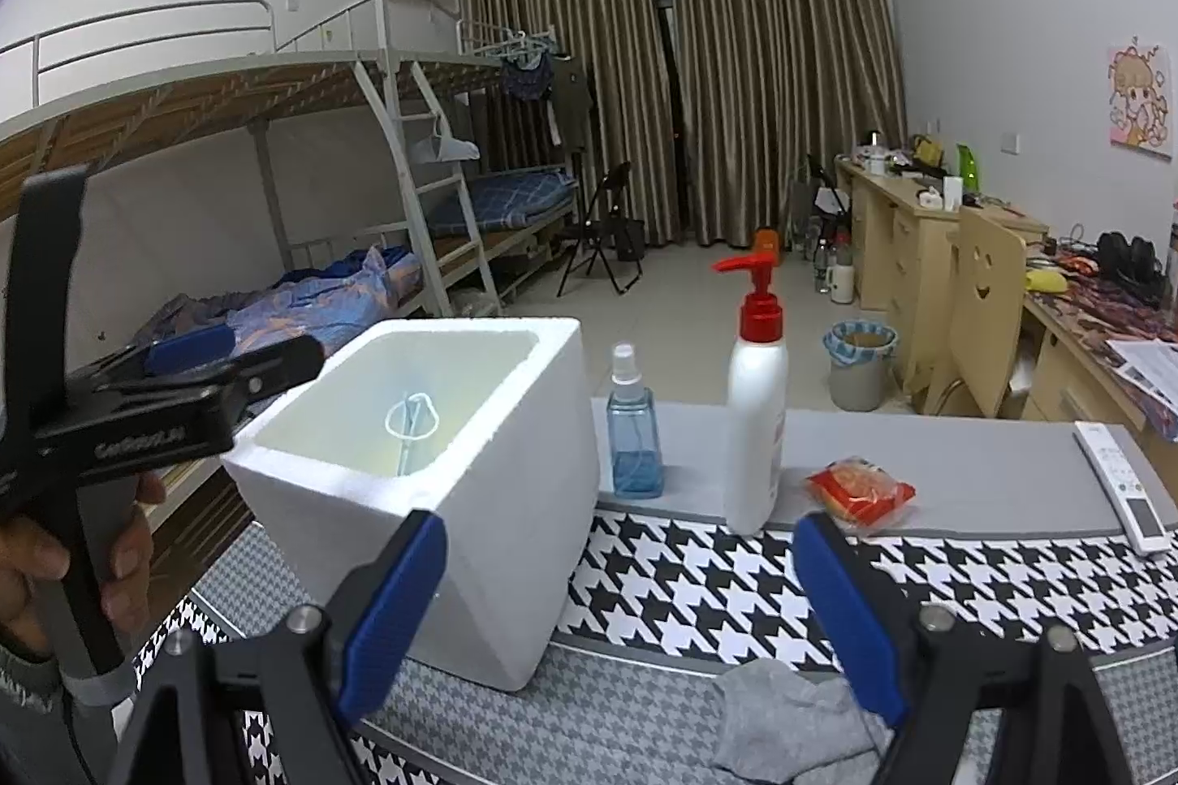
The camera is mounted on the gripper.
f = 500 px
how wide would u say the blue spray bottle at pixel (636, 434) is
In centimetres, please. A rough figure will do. My estimate is 4 centimetres.
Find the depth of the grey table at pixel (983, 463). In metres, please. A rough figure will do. Approximately 0.36 metres.
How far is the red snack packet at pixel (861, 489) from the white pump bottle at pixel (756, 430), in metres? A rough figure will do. They're about 0.12 metres apart.
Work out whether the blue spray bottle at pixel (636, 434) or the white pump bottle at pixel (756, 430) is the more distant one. The blue spray bottle is the more distant one.
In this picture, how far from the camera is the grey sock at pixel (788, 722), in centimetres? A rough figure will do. Roughly 20 centimetres.
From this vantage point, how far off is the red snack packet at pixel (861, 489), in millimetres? Estimated at 337 millimetres.
